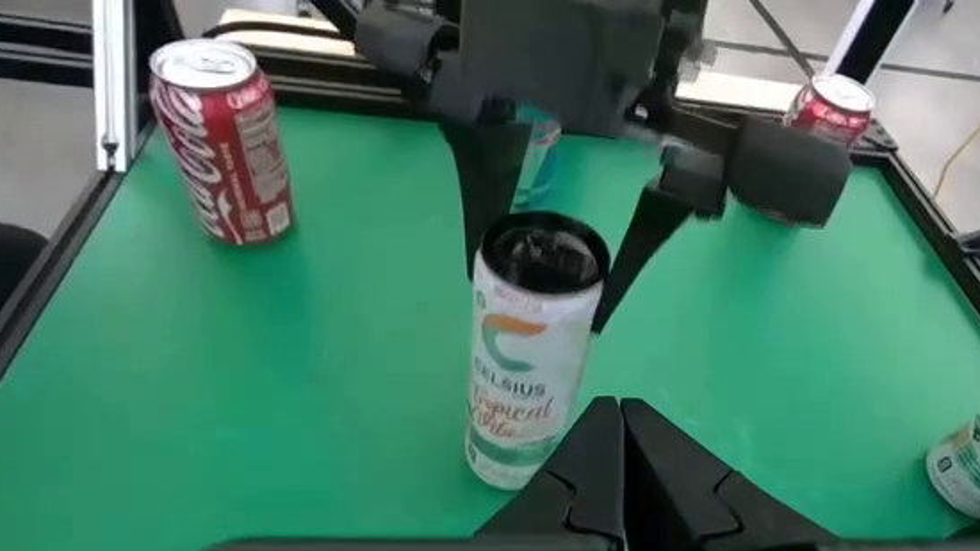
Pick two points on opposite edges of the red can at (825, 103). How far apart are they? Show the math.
Physical size ~ 6.2 cm
Endpoints: (798, 94), (870, 120)
Size in pixels = sqrt((870 - 798)**2 + (120 - 94)**2) = 77 px
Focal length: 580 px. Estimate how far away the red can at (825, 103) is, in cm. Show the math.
Distance = focal length * physical size / size in pixels = 580 * 6.2 / 77 = 46.7 cm
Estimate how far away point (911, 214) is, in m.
0.60
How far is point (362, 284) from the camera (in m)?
0.41
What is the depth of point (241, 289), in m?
0.39
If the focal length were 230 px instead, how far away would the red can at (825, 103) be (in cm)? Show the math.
Distance = focal length * physical size / size in pixels = 230 * 6.2 / 77 = 18.5 cm
